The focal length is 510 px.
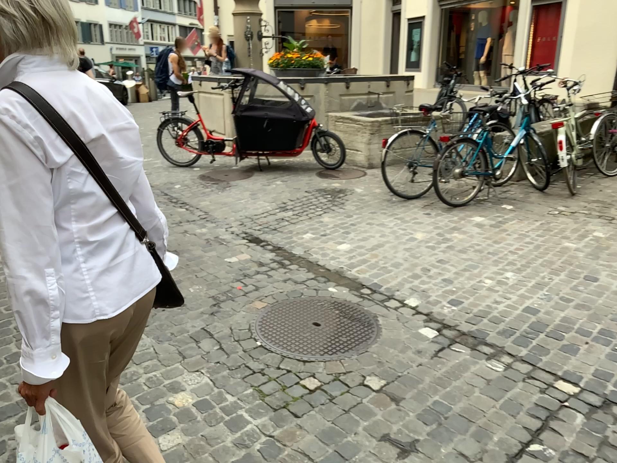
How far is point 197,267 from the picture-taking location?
372cm

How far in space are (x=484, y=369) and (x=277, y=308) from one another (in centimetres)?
121

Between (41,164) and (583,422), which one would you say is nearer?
(41,164)

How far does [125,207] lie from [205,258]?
108 inches

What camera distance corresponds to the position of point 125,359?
1.40 m

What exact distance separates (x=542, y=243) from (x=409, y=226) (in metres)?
1.06

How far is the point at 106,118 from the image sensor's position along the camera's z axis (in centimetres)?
112

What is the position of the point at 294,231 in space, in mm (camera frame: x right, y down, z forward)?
(-81, -2, 4488)

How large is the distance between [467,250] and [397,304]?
3.45 feet

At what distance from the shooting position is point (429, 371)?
2.48 metres

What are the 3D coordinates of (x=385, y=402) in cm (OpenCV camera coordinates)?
(36, 74, 223)

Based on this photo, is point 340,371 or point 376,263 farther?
point 376,263

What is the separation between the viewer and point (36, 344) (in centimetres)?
107

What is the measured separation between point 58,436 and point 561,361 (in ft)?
7.62

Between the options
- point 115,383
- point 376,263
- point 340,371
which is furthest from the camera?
point 376,263

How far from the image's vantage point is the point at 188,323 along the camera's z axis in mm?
2893

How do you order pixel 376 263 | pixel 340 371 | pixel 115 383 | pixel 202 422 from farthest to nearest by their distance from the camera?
1. pixel 376 263
2. pixel 340 371
3. pixel 202 422
4. pixel 115 383

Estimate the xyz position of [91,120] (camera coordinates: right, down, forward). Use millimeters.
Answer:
(-448, -235, 1085)

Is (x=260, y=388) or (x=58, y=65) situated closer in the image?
(x=58, y=65)

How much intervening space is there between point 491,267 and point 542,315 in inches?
26.7

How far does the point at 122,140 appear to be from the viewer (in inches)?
45.6

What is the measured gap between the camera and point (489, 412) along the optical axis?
218 cm

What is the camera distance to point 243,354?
259 cm
